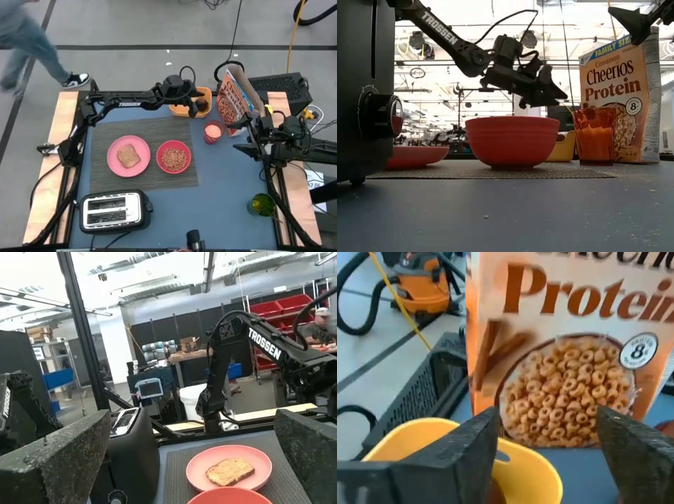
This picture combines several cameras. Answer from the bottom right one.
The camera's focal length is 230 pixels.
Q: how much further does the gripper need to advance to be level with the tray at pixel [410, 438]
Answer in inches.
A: 2.6 in.
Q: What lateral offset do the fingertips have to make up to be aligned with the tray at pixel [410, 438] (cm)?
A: 11.0 cm to the left.
